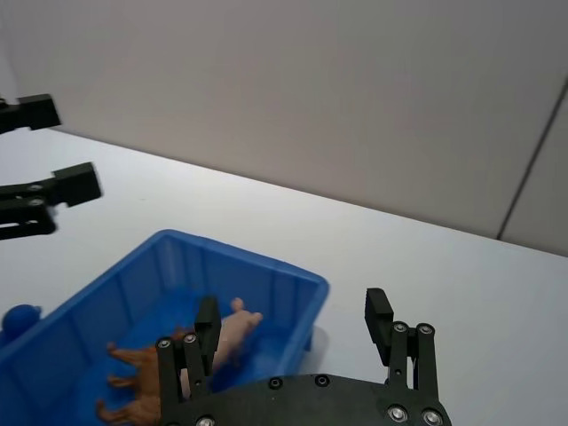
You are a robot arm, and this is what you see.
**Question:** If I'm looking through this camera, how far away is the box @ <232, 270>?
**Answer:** About 0.328 meters.

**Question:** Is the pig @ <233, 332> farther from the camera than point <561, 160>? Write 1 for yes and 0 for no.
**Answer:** 0

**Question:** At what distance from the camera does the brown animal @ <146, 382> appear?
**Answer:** About 0.258 meters.

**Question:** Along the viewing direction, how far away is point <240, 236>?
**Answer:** About 0.463 meters.

